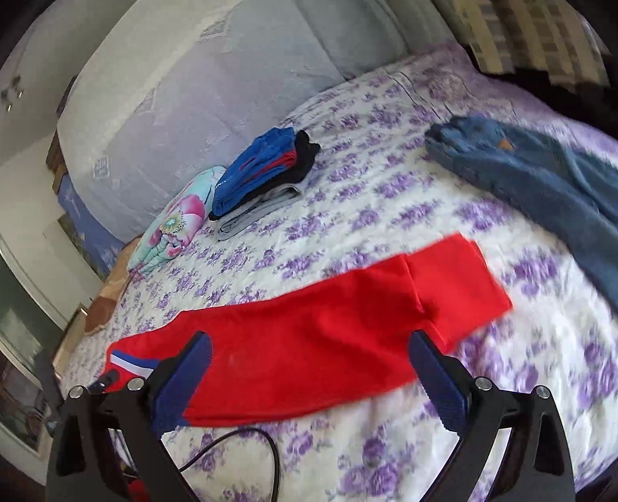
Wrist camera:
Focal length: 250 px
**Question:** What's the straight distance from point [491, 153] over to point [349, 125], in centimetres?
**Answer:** It's about 48.3 cm.

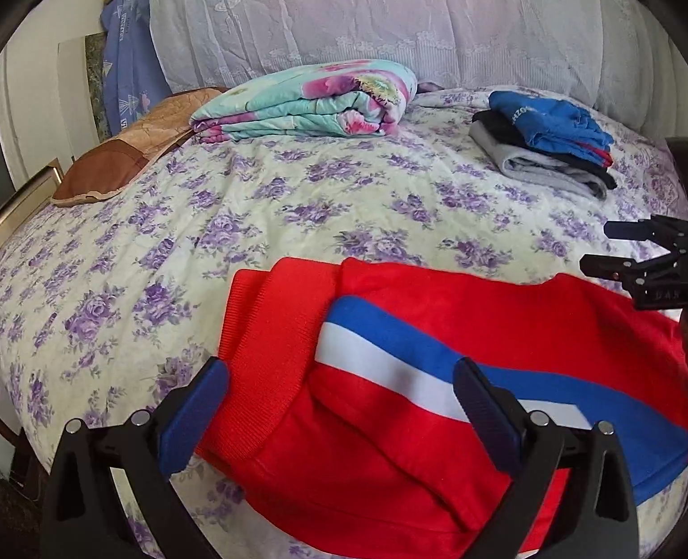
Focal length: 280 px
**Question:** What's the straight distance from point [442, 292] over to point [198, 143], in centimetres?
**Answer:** It's about 56.2 cm.

